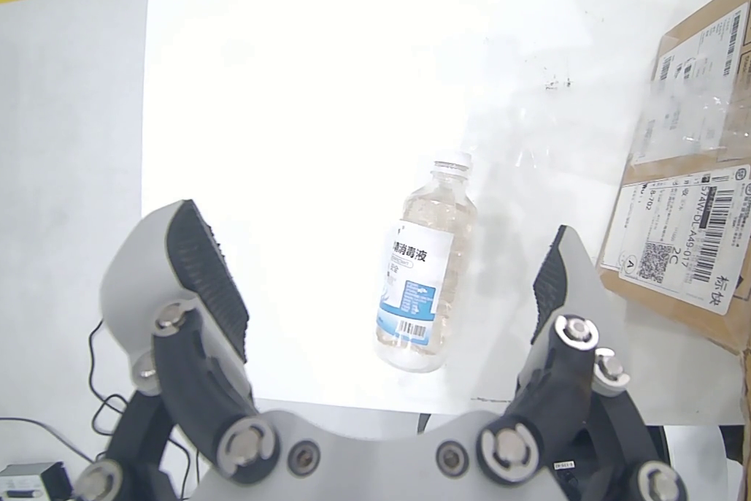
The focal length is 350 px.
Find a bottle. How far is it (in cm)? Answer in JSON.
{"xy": [428, 261], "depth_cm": 26.6}
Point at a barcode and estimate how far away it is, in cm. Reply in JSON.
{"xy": [707, 255], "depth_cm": 19.9}
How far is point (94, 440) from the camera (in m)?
1.026
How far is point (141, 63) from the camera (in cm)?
100.0
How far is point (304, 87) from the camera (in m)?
0.344
